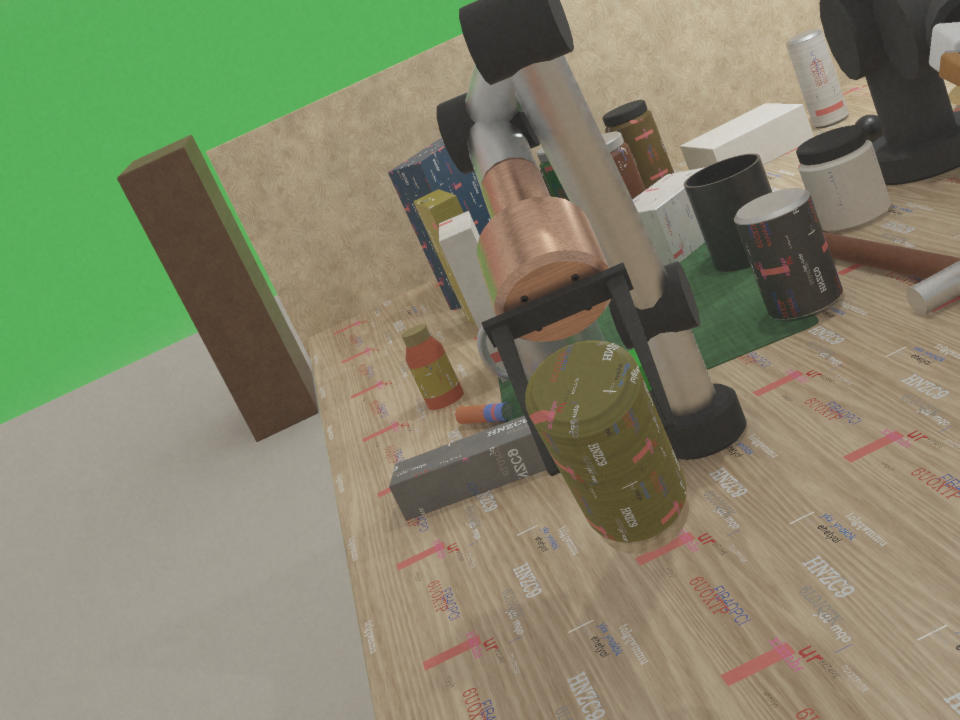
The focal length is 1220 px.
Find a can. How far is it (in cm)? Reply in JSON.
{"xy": [789, 254], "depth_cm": 113.4}
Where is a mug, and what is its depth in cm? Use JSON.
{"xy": [725, 205], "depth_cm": 133.1}
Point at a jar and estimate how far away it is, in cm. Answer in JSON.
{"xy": [640, 139], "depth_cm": 177.5}
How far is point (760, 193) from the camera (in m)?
1.33
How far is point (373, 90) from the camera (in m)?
1.82
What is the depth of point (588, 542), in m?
0.94
